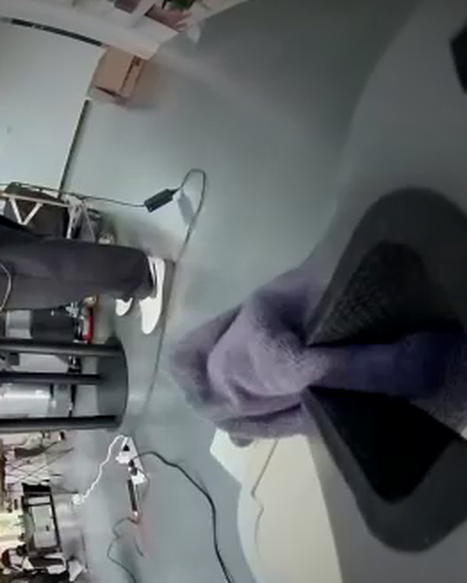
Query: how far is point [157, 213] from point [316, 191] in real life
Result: About 0.81 meters.
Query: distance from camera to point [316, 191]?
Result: About 0.66 meters.
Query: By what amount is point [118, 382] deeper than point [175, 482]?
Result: About 0.50 meters.
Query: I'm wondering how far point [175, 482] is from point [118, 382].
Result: About 0.69 meters.
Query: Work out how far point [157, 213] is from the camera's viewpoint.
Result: About 1.25 meters.
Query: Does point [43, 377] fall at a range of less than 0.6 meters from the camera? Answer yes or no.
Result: No.
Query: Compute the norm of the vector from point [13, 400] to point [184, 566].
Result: About 1.98 meters.
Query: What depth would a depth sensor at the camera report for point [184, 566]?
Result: About 0.63 meters.
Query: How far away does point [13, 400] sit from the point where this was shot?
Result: About 1.62 meters.
